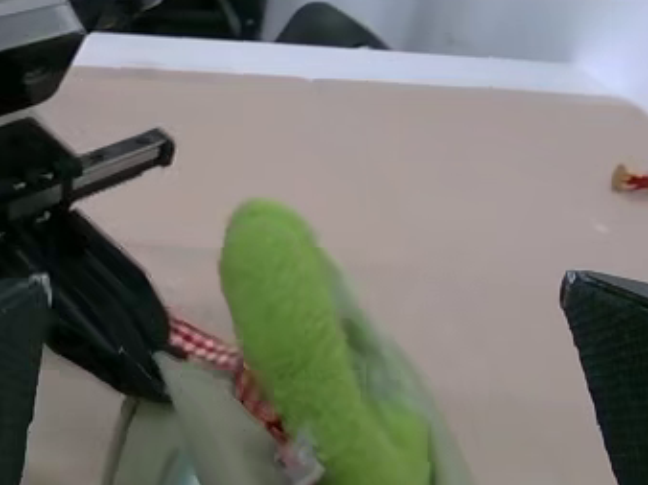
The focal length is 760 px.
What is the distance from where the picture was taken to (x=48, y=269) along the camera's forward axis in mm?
226

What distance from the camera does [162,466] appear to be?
0.204 metres

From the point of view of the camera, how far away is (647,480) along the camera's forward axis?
89 mm

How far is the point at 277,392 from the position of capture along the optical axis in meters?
0.167

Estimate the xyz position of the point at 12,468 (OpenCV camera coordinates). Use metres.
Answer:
(-0.036, 0.026, 0.084)

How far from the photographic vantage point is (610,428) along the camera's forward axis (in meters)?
0.098

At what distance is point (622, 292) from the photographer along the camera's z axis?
0.096 metres

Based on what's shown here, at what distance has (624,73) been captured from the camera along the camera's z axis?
35.84 inches

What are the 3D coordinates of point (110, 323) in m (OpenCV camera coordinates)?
(-0.064, 0.024, 0.224)

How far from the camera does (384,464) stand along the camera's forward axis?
174 millimetres

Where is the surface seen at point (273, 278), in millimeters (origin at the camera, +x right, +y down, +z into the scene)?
(-11, 8, 164)

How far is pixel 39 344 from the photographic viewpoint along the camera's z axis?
0.097m

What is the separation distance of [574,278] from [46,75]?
168 mm
